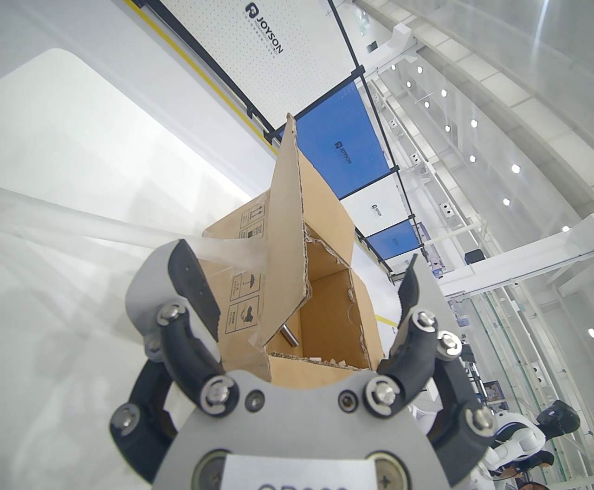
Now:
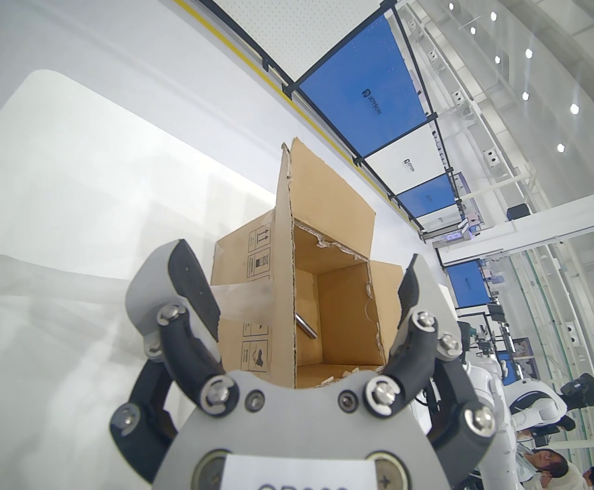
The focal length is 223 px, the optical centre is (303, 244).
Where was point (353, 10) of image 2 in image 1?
[329, 76]
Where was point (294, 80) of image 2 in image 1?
[275, 128]
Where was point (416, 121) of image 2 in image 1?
[382, 172]
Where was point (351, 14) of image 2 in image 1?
[327, 79]
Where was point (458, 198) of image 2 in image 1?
[421, 243]
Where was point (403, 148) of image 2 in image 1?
[371, 194]
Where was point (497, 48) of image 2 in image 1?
[447, 119]
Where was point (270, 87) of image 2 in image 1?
[253, 131]
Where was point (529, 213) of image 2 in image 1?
[484, 258]
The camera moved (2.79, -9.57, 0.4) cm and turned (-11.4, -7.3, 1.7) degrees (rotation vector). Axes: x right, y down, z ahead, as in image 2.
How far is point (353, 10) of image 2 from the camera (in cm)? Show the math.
In image 1: (329, 76)
Lens distortion: too large to triangulate
Depth by eye: about 160.9 cm
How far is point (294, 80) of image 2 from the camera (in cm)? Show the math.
In image 1: (275, 128)
Lens distortion: too large to triangulate
Depth by eye: about 210.3 cm
